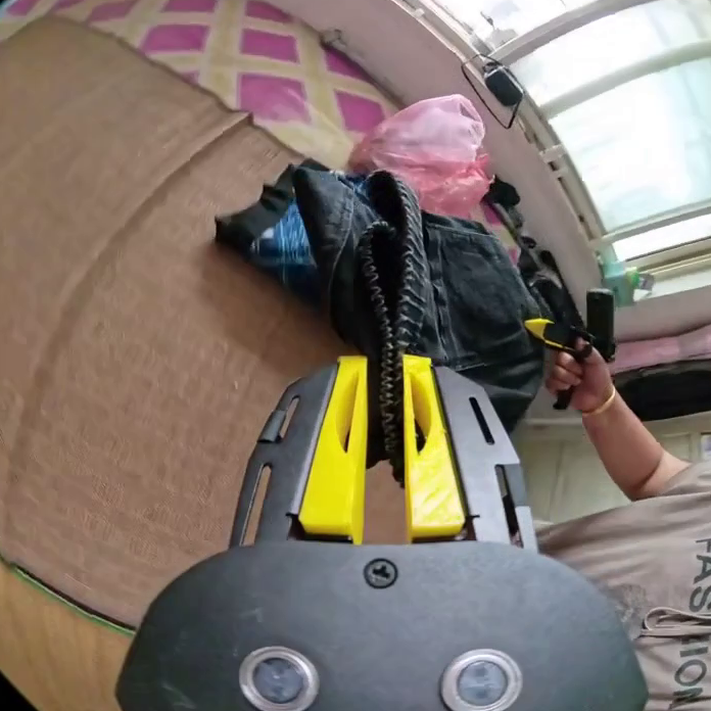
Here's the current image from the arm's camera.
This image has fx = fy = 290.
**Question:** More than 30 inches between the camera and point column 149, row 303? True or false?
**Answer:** False.

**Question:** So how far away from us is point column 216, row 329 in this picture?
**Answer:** The depth is 375 millimeters.

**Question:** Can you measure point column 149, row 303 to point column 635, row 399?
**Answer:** It's about 2038 millimeters.

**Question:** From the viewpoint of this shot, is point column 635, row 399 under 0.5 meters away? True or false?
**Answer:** False.

